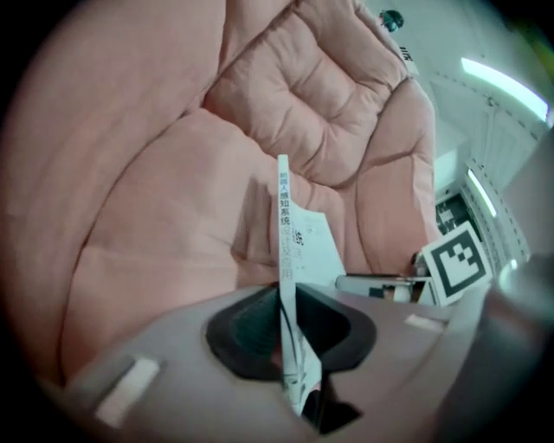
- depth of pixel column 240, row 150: 149 millimeters
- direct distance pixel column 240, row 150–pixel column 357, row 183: 268 millimeters
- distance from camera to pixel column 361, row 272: 212 millimeters
